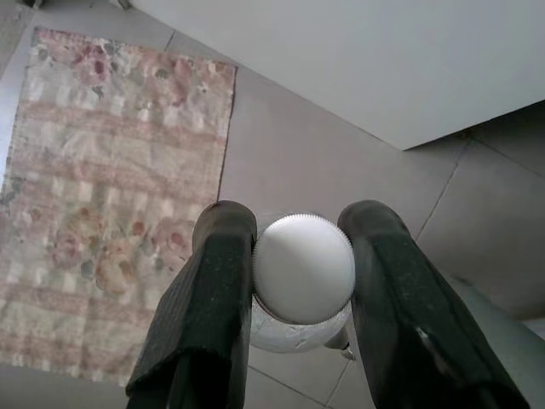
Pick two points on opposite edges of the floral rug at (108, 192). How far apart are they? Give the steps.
Real span ≈ 61.6 cm
Edges: (73, 376), (137, 46)
Span in pixels = √((137 − 73)² + (376 − 46)²) = 336 px
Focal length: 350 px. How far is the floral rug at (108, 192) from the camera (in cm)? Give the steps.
Depth = focal length × real span ÷ span in pixels = 350 × 61.6 ÷ 336 = 64.2 cm
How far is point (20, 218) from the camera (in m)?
0.626
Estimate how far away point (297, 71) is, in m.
0.528
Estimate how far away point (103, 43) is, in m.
0.614
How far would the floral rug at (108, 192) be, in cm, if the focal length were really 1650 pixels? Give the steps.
Depth = focal length × real span ÷ span in pixels = 1650 × 61.6 ÷ 336 = 302.5 cm
